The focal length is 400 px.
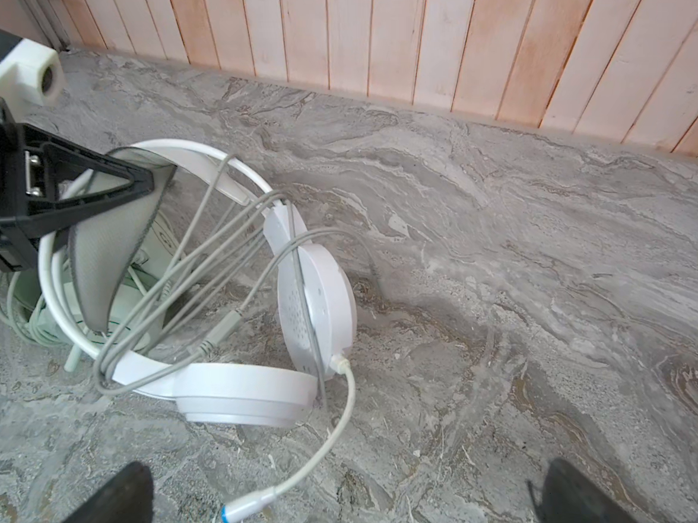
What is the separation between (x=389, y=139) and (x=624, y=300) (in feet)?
1.156

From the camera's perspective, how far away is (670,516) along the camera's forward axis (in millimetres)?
334

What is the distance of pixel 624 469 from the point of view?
1.158 ft

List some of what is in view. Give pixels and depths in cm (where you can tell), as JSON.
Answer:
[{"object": "grey mesh strap", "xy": [112, 252]}, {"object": "blue-tipped stalk", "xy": [243, 507]}, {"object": "grey cable", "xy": [183, 276]}, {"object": "white headset", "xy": [246, 394], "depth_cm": 21.7}]

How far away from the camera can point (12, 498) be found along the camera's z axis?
13.63 inches

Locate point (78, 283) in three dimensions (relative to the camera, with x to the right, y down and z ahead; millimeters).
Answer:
(-174, 13, 254)

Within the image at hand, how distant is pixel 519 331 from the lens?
42.2cm

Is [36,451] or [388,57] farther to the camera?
[388,57]

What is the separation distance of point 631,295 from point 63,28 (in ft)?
3.413

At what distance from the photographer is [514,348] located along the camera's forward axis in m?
0.413

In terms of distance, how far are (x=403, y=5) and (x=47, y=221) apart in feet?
1.706

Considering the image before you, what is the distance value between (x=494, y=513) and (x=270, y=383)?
9.42 inches

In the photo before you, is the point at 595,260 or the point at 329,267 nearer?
the point at 329,267

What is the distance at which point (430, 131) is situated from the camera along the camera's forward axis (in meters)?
0.593

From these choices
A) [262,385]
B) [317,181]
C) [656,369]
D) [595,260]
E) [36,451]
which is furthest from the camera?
[317,181]

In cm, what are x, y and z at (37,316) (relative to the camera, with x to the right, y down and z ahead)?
(-29.6, 4.8, 37.5)

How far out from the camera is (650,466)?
0.354m

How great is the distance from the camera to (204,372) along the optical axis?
219 millimetres
